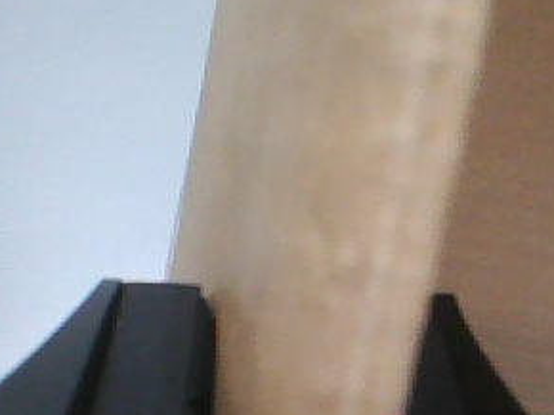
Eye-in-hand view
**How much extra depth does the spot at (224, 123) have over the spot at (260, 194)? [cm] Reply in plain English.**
Around 5.7 cm, I think.

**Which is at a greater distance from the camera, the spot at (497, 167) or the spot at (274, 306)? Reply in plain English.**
The spot at (497, 167) is more distant.

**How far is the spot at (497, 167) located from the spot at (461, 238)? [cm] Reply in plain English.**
Straight line: 2.9 cm.

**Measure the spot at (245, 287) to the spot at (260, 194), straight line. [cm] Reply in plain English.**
The distance is about 0.9 cm.

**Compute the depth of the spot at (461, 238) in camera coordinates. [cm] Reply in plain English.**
Close to 32.7 cm.

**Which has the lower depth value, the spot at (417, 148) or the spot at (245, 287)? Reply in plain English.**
The spot at (417, 148) is nearer.

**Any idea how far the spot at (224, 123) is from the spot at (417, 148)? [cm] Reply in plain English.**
Around 8.4 cm, point to point.

